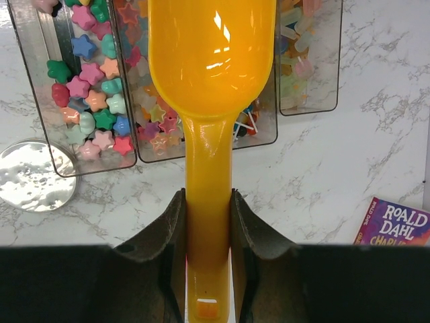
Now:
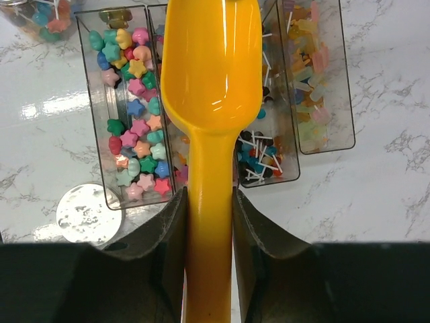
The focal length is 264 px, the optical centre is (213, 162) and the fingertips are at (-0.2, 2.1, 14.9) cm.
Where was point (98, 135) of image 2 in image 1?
[34, 81]
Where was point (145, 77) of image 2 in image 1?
[94, 5]
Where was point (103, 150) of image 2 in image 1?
[46, 100]
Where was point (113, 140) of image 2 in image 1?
[58, 89]
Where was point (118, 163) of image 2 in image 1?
[67, 118]
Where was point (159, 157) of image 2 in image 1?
[118, 111]
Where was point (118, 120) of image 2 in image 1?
[62, 62]
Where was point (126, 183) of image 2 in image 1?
[79, 141]
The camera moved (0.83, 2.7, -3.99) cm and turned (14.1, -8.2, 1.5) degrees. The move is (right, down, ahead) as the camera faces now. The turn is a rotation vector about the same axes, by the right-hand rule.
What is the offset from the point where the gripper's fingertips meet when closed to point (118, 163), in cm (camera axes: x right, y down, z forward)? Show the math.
In image 1: (67, 118)
Lens distortion: small
With the camera's turn undone = (67, 118) rotated by (-14.1, 8.2, -1.5) degrees = (114, 187)
Shift in y = 187 - 163 = 24 px
Pixels from centre = 187 - 162 = 25 px
Depth = (focal length * move down - pixels from centre * move ahead) / shift = (264 * 2.7 - 25 * (-3.99)) / 24 = (712.8 - (-99.75)) / 24 = 812.55 / 24 = 33.9 cm
Right of the camera = (x - centre x) * depth / focal length = (118 - 213) * 33.9 / 264 = -12.2 cm
Down from the camera = (y - centre y) * depth / focal length = (163 - 162) * 33.9 / 264 = 0.1 cm
Offset = (right, down, depth) - fingertips = (-12.2, 0.1, 33.9) - (-0.2, 2.1, 14.9) = (-12.0, -2.0, 19.0) cm
Between the fingers? no
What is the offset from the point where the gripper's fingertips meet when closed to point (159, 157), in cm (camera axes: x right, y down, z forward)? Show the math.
In image 1: (118, 111)
Lens distortion: small
With the camera's turn undone = (118, 111) rotated by (-14.1, 8.2, -1.5) degrees = (160, 179)
Shift in y = 179 - 157 = 22 px
Pixels from centre = 179 - 162 = 17 px
Depth = (focal length * move down - pixels from centre * move ahead) / shift = (264 * 2.7 - 17 * (-3.99)) / 22 = (712.8 - (-67.83)) / 22 = 780.63 / 22 = 35.5 cm
Right of the camera = (x - centre x) * depth / focal length = (159 - 213) * 35.5 / 264 = -7.3 cm
Down from the camera = (y - centre y) * depth / focal length = (157 - 162) * 35.5 / 264 = -0.7 cm
Offset = (right, down, depth) - fingertips = (-7.3, -0.7, 35.5) - (-0.2, 2.1, 14.9) = (-7.1, -2.8, 20.6) cm
Between the fingers? no
